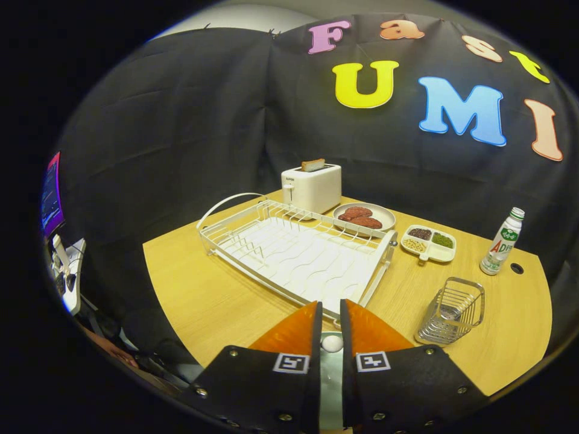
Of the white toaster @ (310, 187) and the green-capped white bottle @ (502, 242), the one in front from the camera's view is the green-capped white bottle.
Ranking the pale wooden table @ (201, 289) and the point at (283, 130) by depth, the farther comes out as the point at (283, 130).
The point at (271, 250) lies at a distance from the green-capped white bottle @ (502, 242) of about 53.4 cm.
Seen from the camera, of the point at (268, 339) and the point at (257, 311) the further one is the point at (257, 311).
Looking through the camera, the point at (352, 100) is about 63.4 cm away.
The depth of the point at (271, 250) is 45.9 cm.
